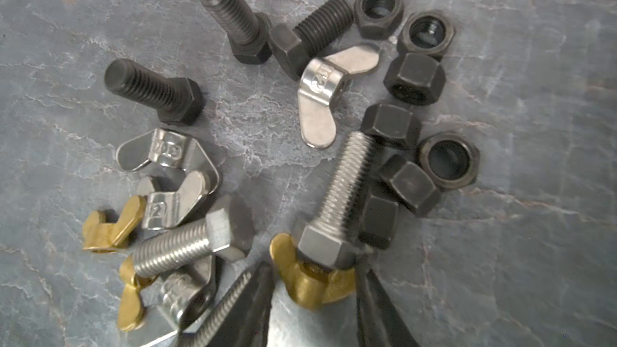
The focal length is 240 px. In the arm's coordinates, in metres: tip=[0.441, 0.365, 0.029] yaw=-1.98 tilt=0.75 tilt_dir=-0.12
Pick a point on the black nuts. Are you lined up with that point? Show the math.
Black nuts: pixel (409, 182)
Spot straight below the gripper: (308, 275)
Offset right in the image: about 0.039 m
Offset up in the image: about 0.033 m
Image right, in the arm's axes = (cos(yaw), sin(yaw)) = (cos(-1.98), sin(-1.98)) = (-0.398, -0.917)
Image up, in the arm's axes = (-sin(yaw), cos(yaw)) = (0.917, -0.398)
Move = offset right * image right + offset up * image up = 0.039 * (-0.398, -0.917) + 0.033 * (0.917, -0.398) = (0.015, -0.049) m
Target = tip + move = (0.441, 0.365) + (0.015, -0.049) = (0.456, 0.316) m
Distance to move = sqrt(0.015^2 + (-0.049)^2) = 0.051 m
Lined up (within 0.02 m)? 0.051 >= 0.02, so no
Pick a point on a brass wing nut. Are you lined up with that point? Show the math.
Brass wing nut: pixel (315, 288)
Spot straight below the gripper: (308, 275)
Offset right in the image: about 0.003 m
Offset up in the image: about -0.004 m
Image right, in the arm's axes = (cos(yaw), sin(yaw)) = (cos(-1.98), sin(-1.98)) = (-0.398, -0.917)
Image up, in the arm's axes = (-sin(yaw), cos(yaw)) = (0.917, -0.398)
Move = offset right * image right + offset up * image up = 0.003 * (-0.398, -0.917) + (-0.004) * (0.917, -0.398) = (-0.005, -0.001) m
Target = tip + move = (0.441, 0.365) + (-0.005, -0.001) = (0.436, 0.364) m
Distance to move = sqrt((-0.005)^2 + (-0.001)^2) = 0.005 m
Lined up (within 0.02 m)? 0.005 < 0.02, so yes
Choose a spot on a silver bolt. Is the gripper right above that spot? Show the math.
Silver bolt: pixel (345, 185)
Spot straight below the gripper: (308, 275)
Offset right in the image: about 0.015 m
Offset up in the image: about 0.033 m
Image right, in the arm's axes = (cos(yaw), sin(yaw)) = (cos(-1.98), sin(-1.98)) = (-0.398, -0.917)
Image up, in the arm's axes = (-sin(yaw), cos(yaw)) = (0.917, -0.398)
Move = offset right * image right + offset up * image up = 0.015 * (-0.398, -0.917) + 0.033 * (0.917, -0.398) = (0.024, -0.027) m
Target = tip + move = (0.441, 0.365) + (0.024, -0.027) = (0.465, 0.338) m
Distance to move = sqrt(0.024^2 + (-0.027)^2) = 0.036 m
Lined up (within 0.02 m)? 0.036 >= 0.02, so no
